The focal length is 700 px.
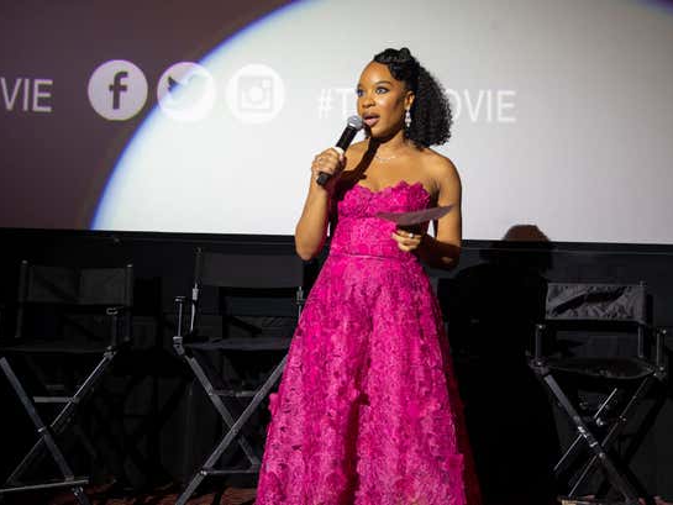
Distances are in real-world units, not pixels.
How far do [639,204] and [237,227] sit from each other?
203cm

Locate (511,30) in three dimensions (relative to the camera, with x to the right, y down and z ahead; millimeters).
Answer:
(899, -1140, 3613)

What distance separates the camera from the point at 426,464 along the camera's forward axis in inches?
69.7

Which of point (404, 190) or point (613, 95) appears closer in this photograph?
point (404, 190)

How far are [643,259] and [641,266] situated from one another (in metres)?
0.03

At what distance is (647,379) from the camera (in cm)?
302

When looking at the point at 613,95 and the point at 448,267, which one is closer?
the point at 448,267

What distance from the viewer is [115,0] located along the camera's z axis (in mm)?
3713

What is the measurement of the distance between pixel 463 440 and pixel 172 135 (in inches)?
93.9

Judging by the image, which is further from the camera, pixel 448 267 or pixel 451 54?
pixel 451 54

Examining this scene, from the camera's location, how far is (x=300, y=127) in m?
3.63

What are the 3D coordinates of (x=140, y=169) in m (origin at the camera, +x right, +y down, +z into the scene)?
(-1.02, -0.43, 3.65)

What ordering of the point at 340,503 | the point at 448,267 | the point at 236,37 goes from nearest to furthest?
1. the point at 340,503
2. the point at 448,267
3. the point at 236,37

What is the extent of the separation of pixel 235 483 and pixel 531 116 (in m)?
2.38

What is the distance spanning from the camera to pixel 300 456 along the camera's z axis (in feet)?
5.98

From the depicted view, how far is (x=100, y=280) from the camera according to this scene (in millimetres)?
3461

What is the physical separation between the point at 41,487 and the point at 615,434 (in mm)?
2455

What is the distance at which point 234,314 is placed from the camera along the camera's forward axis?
3.62 meters

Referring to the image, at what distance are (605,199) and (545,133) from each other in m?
0.45

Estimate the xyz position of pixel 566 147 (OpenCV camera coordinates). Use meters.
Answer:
(1.16, -0.53, 3.56)

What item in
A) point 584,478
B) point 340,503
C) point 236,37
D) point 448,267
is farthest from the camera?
point 236,37

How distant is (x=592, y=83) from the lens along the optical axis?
3.58 meters

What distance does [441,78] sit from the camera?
143 inches
